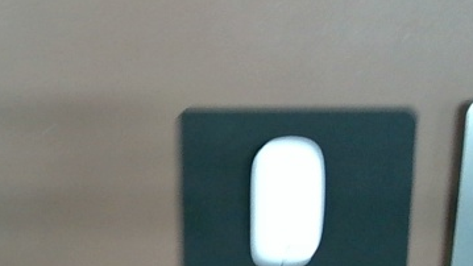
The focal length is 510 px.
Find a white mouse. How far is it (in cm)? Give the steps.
Location: (287, 169)
Endpoints: (250, 202), (324, 202)
Apparent size = 324 - 250 = 74 px
Physical size ≈ 6.4 cm
Distance = focal length × physical size / apparent size = 510 × 6.4 / 74 = 44.1 cm
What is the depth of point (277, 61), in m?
0.430
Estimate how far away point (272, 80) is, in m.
0.433
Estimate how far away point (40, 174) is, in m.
0.452
